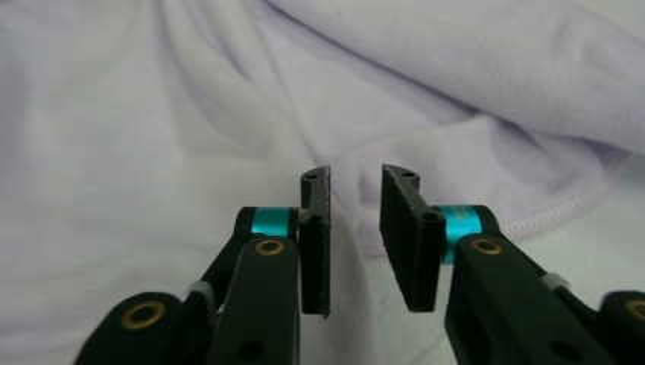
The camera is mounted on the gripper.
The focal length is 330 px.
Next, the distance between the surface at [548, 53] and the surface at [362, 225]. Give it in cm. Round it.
16 centimeters
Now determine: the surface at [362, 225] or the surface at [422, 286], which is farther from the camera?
the surface at [362, 225]
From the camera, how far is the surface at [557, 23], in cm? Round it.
21 centimeters
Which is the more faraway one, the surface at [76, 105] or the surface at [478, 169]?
the surface at [76, 105]
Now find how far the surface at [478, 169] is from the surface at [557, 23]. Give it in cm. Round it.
13 centimeters
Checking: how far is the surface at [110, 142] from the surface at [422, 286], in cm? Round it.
18 centimeters
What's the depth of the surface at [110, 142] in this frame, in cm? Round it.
18 centimeters
